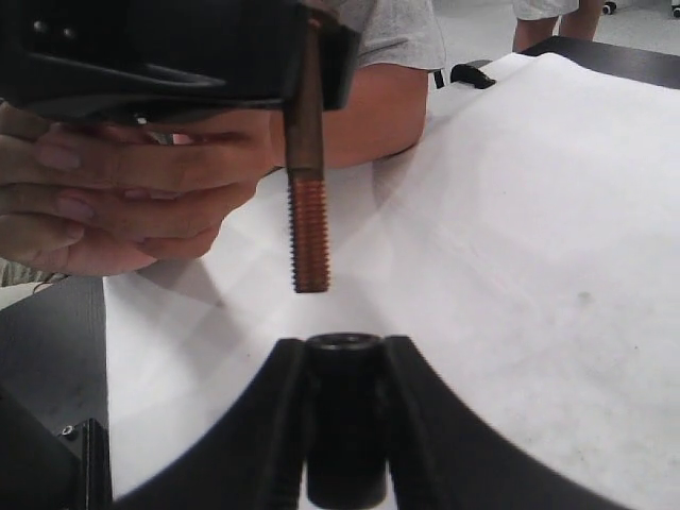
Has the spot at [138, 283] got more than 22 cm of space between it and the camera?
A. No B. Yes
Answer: B
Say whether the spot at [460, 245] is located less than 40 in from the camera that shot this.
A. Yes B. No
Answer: A
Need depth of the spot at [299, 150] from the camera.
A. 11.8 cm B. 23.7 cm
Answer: A
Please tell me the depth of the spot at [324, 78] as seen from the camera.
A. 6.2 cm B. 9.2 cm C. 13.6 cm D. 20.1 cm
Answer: C
